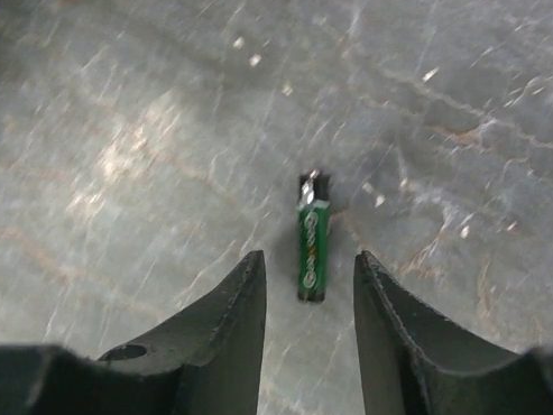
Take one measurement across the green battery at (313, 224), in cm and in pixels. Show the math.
Actual span ≈ 4.4 cm
Opposite edges: (313, 171), (313, 302)
Apparent span = 302 - 171 = 131 px
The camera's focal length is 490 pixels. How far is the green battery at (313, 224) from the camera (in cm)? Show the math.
Distance from the camera = focal length * actual span / apparent span = 490 * 4.4 / 131 = 16.5 cm
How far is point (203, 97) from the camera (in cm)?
15.6
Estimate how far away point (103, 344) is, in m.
0.171
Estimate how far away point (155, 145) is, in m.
0.158
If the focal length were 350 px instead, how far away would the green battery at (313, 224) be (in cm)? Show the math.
Distance from the camera = focal length * actual span / apparent span = 350 * 4.4 / 131 = 11.8 cm
